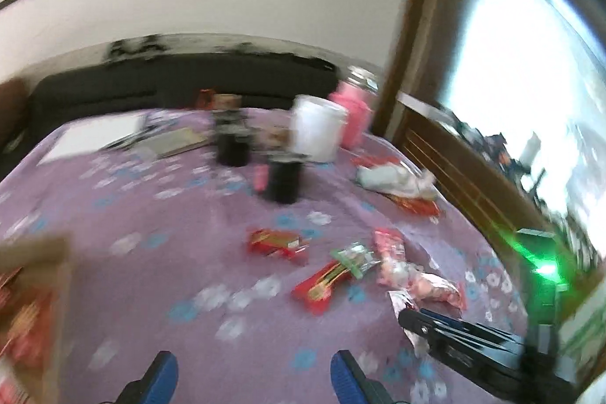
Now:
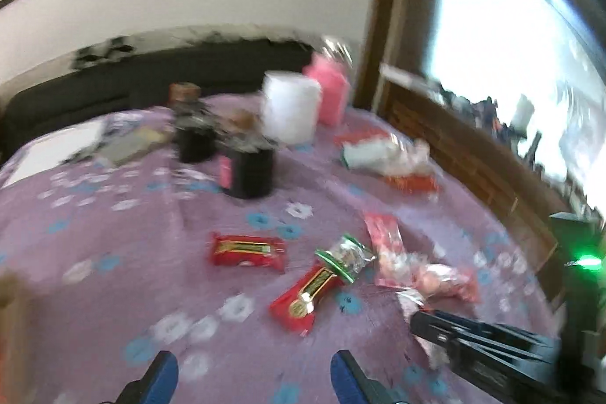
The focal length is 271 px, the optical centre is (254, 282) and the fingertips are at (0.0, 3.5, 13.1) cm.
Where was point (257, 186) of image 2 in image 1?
[286, 193]
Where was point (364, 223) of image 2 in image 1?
[372, 234]
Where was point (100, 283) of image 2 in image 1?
[146, 256]
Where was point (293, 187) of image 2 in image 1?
[315, 197]
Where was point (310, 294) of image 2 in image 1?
[326, 284]
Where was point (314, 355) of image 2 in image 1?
[327, 332]
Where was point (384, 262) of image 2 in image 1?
[385, 266]
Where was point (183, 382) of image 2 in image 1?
[219, 341]
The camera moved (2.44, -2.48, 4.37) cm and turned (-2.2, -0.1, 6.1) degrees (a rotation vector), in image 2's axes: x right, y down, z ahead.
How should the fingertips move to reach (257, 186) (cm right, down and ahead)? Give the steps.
Match in image 1: (286, 193)
Lens distortion: small
Corrected for the turn = (286, 193) rotated by (2.2, 0.1, -6.1) degrees = (277, 178)
Disparity in x = 277 − 257 = 20 px
Pixels from centre = 277 − 254 = 23 px
Depth = (focal length × move right − pixels from centre × move ahead) ÷ disparity = (271 × 2.44 − 23 × 4.37) ÷ 20 = (661.24 − 100.51) ÷ 20 = 560.73 ÷ 20 = 28.0 cm
Right of the camera ≈ 0.3 cm
Down from the camera ≈ -10.4 cm
Offset = (right, down, depth) − fingertips = (0.3, -10.4, 28.0) − (0.0, 3.5, 13.1) = (0.3, -13.9, 14.9) cm
If I closed now, would that point be between the fingertips? no
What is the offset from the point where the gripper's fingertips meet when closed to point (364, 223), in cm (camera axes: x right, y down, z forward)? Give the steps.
Match in image 1: (372, 234)
Lens distortion: too large to triangulate
Estimated depth ≈ 27.4 cm
Right of the camera ≈ 12.0 cm
Down from the camera ≈ -6.5 cm
Offset = (right, down, depth) − fingertips = (12.0, -6.5, 27.4) − (0.0, 3.5, 13.1) = (12.0, -10.0, 14.3) cm
If I closed now, would that point be between the fingertips? no
